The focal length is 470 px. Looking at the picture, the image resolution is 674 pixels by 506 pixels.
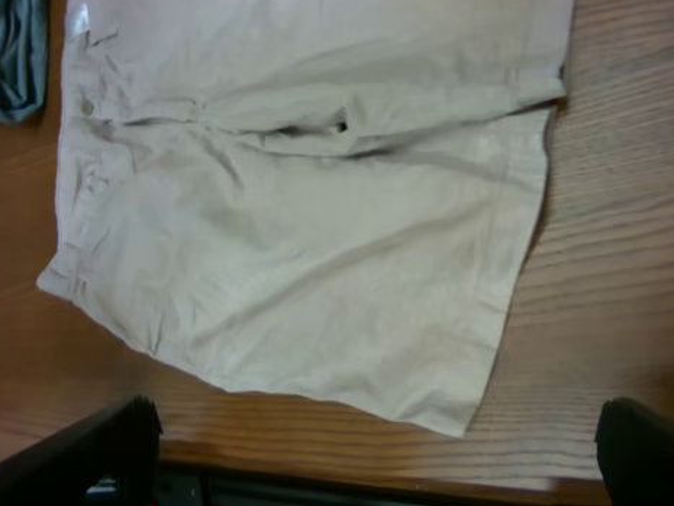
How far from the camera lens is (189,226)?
0.476m

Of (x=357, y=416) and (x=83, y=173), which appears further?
(x=83, y=173)

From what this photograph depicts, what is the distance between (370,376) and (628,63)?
285 millimetres

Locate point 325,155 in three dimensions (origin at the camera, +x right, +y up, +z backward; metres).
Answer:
(-0.009, 0.081, -0.396)

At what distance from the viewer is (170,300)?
0.478m

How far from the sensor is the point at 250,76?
0.433m

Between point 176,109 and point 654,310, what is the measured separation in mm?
449

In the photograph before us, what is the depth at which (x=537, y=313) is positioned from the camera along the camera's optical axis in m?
0.315

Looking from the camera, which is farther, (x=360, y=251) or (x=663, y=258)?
(x=360, y=251)

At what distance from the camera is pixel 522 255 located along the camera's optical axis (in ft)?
1.040

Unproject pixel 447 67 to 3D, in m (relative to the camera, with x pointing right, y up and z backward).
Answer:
(0.082, 0.138, -0.341)

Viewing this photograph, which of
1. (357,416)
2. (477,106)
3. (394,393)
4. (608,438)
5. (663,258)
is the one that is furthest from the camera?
(357,416)

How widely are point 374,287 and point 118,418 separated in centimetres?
29.7

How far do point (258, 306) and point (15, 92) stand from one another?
41.2 cm

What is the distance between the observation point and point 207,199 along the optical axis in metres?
0.464

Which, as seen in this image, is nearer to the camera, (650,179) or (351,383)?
(650,179)

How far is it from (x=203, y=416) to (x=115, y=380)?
133 mm

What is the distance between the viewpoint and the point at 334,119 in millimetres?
391

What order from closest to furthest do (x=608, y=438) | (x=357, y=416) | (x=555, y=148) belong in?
(x=608, y=438), (x=555, y=148), (x=357, y=416)

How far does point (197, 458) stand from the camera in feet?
1.587

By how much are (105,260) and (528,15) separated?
48.3cm

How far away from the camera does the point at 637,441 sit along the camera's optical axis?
7.7 cm

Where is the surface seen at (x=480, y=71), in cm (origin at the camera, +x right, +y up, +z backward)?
(10.4, 13.0, -32.9)
